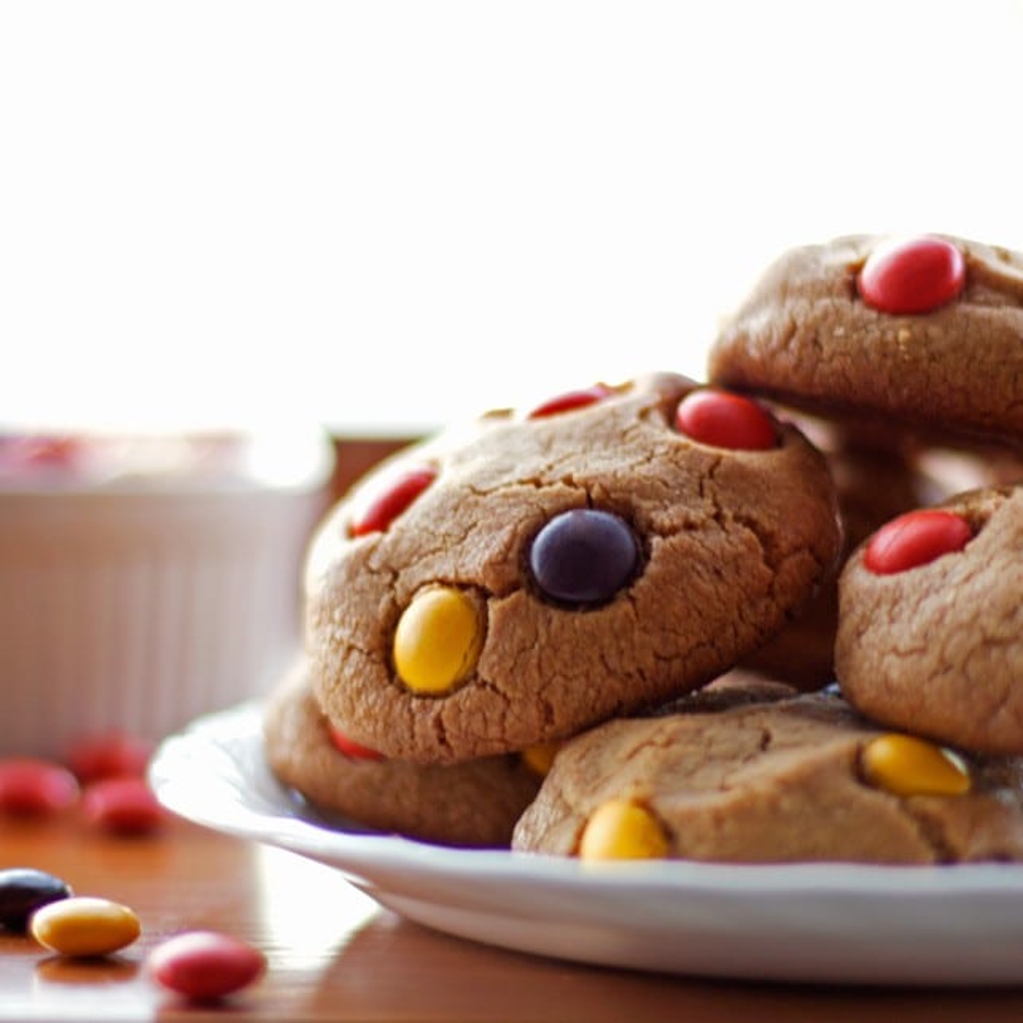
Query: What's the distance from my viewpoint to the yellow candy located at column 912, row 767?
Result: 27.7 cm
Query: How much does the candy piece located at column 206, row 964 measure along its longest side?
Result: 1.4 cm
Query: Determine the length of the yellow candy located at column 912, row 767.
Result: 1.3 cm
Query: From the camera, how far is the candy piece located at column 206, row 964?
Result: 28.1 cm
